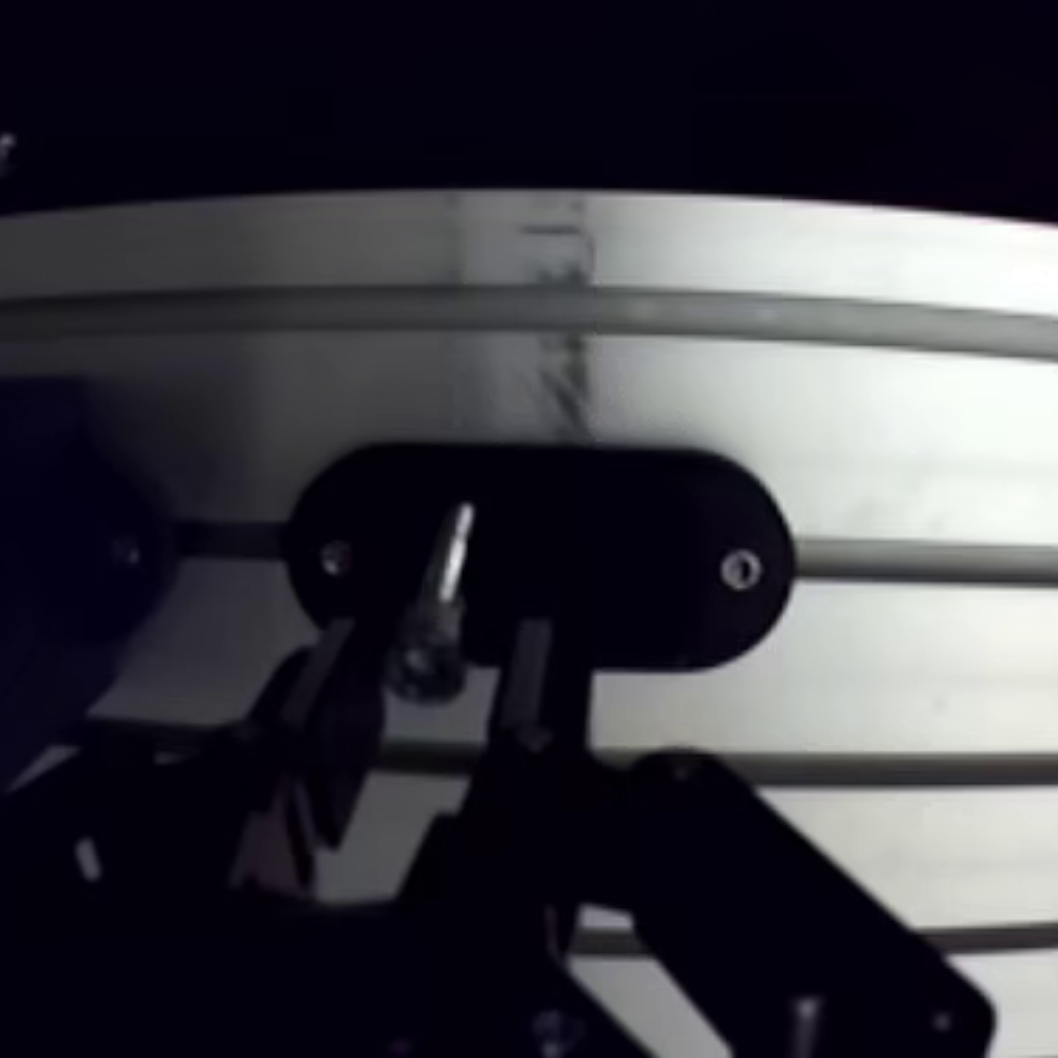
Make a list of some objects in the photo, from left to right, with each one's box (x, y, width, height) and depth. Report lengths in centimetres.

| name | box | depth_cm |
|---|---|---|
| black oval plate | [281, 445, 515, 228] | 21.4 |
| metal bolt | [385, 504, 91, 199] | 17.4 |
| metal bolt | [720, 549, 43, 42] | 21.6 |

